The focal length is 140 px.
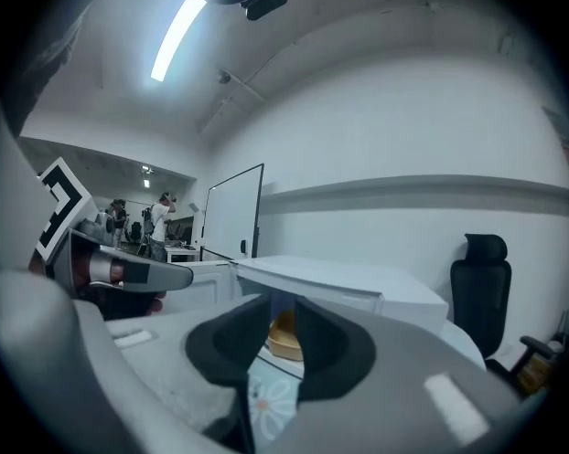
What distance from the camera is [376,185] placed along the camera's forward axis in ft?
2.76

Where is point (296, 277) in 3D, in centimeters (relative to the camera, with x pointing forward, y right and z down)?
(25.2, 2.4, 9.6)

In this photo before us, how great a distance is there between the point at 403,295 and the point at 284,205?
126.2cm

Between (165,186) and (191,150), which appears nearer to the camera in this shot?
(191,150)

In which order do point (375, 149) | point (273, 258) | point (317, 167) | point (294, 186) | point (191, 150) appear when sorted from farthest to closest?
1. point (191, 150)
2. point (294, 186)
3. point (317, 167)
4. point (375, 149)
5. point (273, 258)

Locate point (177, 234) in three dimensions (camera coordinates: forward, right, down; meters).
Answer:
(3.397, -3.122, 0.212)

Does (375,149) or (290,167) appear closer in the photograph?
(375,149)

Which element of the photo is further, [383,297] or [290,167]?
[290,167]

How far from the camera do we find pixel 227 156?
2.07 meters

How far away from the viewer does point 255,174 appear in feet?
3.97

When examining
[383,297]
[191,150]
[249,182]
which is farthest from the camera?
[191,150]

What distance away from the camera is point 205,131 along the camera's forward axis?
7.602ft

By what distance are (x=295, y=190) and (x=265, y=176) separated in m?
0.43

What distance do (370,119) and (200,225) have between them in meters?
2.99

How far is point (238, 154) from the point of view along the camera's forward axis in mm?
1841

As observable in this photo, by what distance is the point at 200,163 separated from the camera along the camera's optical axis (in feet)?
8.15

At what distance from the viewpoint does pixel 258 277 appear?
29.9 cm

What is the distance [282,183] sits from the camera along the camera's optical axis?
1.22m

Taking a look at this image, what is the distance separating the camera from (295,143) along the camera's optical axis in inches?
46.39

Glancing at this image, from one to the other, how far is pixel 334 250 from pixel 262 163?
0.97 m

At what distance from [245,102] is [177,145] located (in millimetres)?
1600

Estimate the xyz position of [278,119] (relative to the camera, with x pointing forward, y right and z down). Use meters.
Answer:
(1.398, -0.067, -1.290)

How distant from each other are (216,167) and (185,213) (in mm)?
2271
